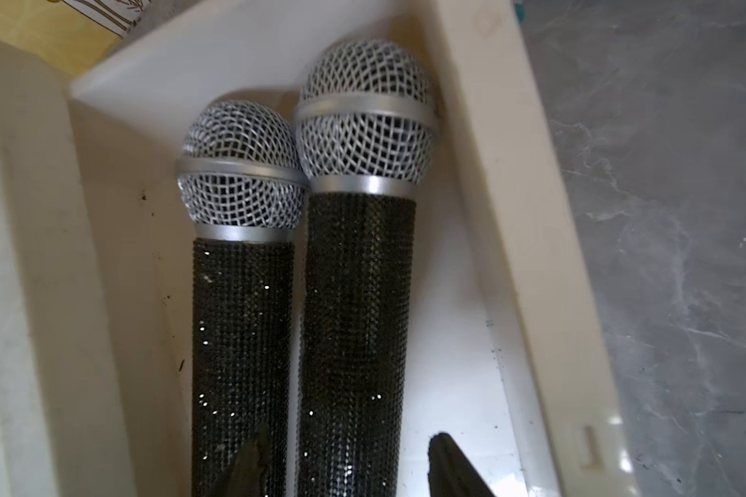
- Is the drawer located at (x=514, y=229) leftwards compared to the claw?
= nope
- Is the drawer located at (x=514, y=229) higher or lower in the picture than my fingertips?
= higher
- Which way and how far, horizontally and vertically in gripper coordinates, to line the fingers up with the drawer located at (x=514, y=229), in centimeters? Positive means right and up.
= [3.9, 6.2]
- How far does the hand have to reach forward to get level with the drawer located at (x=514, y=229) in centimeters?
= 0.9
